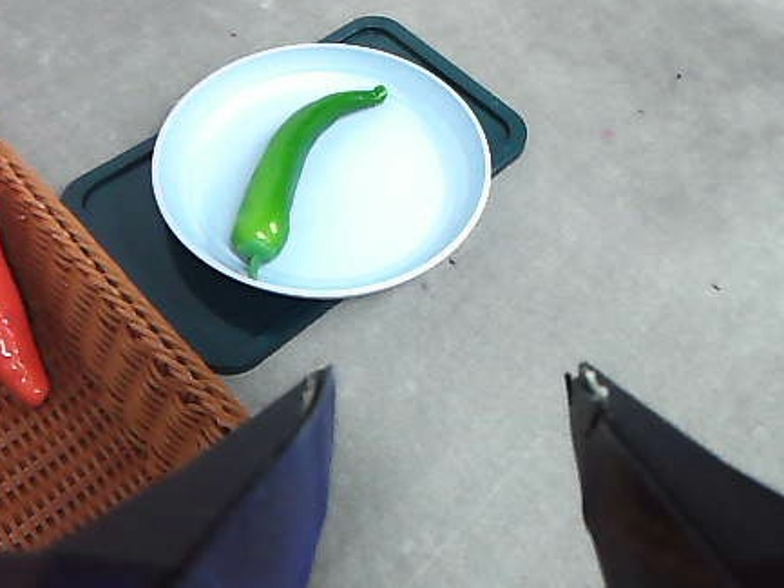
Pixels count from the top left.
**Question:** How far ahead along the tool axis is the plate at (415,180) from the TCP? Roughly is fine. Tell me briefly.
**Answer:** Still 389 millimetres.

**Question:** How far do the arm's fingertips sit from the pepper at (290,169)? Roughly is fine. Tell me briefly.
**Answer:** My estimate: 374 millimetres.

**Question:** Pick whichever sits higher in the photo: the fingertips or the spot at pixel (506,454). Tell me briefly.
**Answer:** In the photo, the fingertips appear higher than the spot at pixel (506,454).

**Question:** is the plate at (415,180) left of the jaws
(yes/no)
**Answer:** yes

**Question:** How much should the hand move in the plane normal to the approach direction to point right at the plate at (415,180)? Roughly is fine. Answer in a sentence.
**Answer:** To center the plate at (415,180) on the tool axis, the gripper moves 26 millimetres to the left and 84 millimetres down.

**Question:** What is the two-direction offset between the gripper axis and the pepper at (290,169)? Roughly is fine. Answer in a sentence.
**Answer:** Move 98 millimetres to the left and 67 millimetres down.

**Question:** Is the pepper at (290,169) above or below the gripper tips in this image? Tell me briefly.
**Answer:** The pepper at (290,169) appears above the gripper tips in the image.

